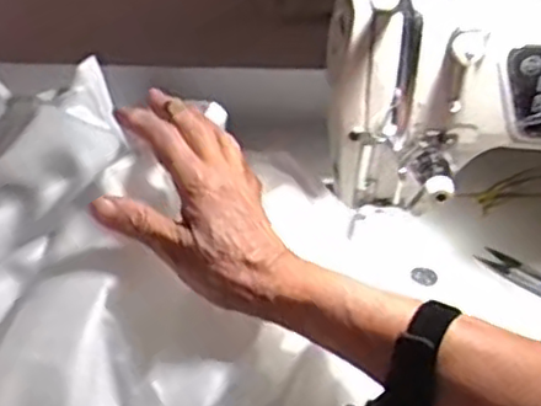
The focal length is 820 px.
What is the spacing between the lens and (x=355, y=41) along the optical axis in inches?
18.82

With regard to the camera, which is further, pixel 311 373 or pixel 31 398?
pixel 311 373

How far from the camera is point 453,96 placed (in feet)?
1.599

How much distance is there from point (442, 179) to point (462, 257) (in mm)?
142

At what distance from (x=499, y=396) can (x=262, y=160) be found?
0.814 feet

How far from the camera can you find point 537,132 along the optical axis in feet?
1.635

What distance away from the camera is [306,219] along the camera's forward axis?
56.1 centimetres

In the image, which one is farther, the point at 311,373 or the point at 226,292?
the point at 311,373

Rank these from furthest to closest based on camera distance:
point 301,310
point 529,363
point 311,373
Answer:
point 311,373 → point 301,310 → point 529,363

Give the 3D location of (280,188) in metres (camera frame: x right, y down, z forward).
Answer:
(0.008, -0.009, 0.560)

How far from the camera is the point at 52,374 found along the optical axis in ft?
1.446

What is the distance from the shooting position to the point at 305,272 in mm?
456

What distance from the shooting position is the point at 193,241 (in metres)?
0.457

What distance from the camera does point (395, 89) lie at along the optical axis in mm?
487

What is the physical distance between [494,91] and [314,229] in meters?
0.156

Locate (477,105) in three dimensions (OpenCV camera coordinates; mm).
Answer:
(124, -59, 488)

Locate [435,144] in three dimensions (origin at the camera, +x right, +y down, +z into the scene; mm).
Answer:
(103, -37, 509)

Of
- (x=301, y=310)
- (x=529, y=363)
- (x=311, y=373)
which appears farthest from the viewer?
(x=311, y=373)

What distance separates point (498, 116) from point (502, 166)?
7.66 inches

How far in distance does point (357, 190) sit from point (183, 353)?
16.1 cm

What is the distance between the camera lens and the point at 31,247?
503mm

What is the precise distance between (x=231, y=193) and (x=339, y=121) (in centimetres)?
8.9

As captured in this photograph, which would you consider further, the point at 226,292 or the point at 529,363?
the point at 226,292
